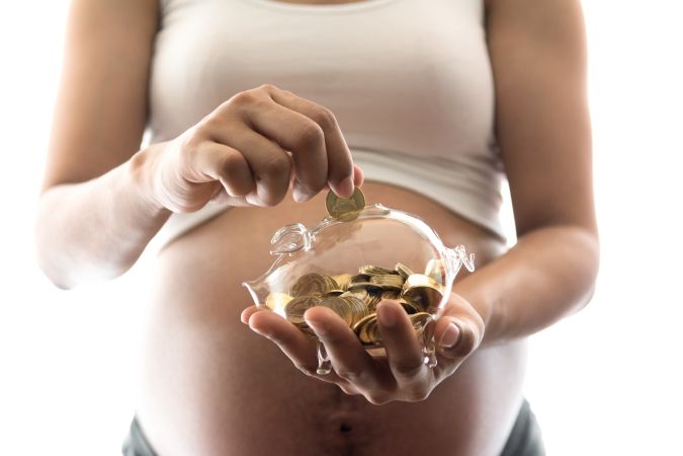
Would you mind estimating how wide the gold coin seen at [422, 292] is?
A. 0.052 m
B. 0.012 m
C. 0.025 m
C
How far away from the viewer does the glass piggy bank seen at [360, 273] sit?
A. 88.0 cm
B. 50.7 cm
A
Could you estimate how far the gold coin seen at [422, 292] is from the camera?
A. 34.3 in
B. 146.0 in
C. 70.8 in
A
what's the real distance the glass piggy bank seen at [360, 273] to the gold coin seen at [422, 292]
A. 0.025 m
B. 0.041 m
B
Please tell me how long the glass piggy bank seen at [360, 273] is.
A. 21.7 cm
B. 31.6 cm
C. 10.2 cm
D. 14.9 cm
D
